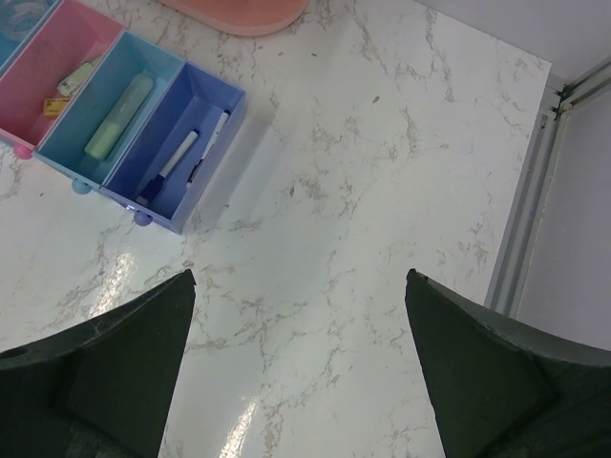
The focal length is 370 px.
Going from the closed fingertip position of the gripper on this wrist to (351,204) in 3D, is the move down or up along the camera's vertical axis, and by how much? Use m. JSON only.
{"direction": "up", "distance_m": 0.052}

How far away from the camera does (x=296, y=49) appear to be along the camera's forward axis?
503mm

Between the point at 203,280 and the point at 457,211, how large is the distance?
33.2cm

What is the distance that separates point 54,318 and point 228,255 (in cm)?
20.0

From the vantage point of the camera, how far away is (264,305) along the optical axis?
0.435 metres

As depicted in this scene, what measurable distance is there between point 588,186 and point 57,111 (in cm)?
66.9

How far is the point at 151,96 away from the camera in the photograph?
46.0cm

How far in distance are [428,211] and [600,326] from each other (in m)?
0.219

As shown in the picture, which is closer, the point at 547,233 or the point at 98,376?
the point at 98,376

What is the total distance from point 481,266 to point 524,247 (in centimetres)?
8.9

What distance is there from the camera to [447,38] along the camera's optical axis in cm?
53.6

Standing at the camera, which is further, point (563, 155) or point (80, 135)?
point (563, 155)

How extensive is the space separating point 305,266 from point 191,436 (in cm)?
22.3

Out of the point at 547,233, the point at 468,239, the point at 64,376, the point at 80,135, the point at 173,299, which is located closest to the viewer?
the point at 64,376

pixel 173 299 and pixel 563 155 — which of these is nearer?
pixel 173 299

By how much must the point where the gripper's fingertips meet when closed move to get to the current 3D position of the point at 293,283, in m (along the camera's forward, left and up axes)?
(0.295, 0.010, -0.044)

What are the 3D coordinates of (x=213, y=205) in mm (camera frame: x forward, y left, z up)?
(450, 109, 29)

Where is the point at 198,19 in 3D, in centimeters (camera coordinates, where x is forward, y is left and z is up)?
(47.8, 13.7, 27.2)

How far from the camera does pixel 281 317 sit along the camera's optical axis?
17.12 inches

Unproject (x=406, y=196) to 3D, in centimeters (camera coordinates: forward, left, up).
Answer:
(48.2, -13.2, 4.3)

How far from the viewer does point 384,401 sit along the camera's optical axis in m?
0.431

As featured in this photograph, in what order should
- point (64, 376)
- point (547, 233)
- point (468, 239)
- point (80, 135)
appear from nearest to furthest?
point (64, 376) → point (80, 135) → point (468, 239) → point (547, 233)

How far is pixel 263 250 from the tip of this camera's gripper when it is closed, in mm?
302

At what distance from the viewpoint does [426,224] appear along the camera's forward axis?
1.567 feet

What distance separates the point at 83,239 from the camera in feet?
1.394

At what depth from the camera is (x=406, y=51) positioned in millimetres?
524

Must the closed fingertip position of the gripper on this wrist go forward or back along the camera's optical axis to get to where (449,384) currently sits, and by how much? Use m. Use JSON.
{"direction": "back", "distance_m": 0.044}
